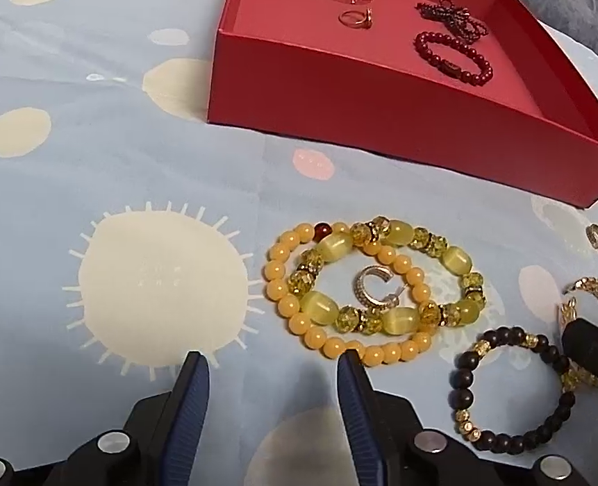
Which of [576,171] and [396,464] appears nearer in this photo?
[396,464]

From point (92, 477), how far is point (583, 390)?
202 mm

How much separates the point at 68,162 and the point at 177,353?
0.095 m

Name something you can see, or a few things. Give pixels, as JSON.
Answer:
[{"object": "silver ear hoop", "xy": [375, 289]}]

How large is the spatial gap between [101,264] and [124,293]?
14 millimetres

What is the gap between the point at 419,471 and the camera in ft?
0.243

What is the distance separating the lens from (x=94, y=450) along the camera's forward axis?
0.070m

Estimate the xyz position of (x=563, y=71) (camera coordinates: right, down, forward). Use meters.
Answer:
(0.200, -0.128, 0.257)

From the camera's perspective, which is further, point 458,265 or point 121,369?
point 458,265

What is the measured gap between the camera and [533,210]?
0.714 ft

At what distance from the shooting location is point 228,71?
0.163 m

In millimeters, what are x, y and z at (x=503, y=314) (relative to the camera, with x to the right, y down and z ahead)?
(92, 31, 174)

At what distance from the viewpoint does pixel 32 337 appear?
11.9cm

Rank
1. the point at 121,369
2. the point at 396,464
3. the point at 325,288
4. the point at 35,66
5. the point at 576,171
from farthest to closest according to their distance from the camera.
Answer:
the point at 576,171 > the point at 35,66 > the point at 325,288 > the point at 121,369 > the point at 396,464

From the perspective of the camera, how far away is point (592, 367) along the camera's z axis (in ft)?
0.485

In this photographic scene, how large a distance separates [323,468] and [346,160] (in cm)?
13.3

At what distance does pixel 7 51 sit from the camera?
185 mm

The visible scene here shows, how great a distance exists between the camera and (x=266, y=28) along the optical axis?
243mm
